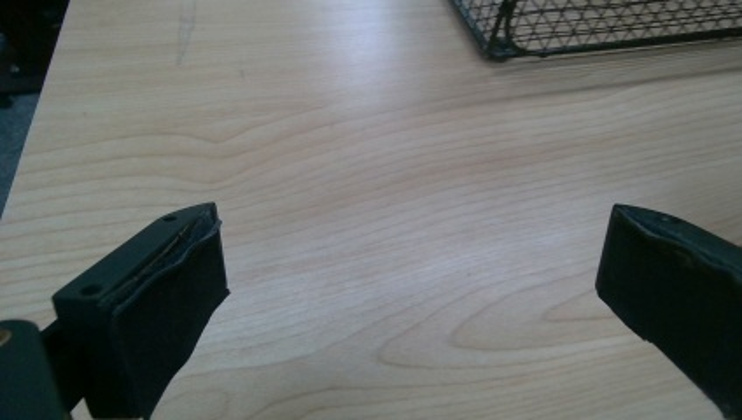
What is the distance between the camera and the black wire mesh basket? 21.4 centimetres
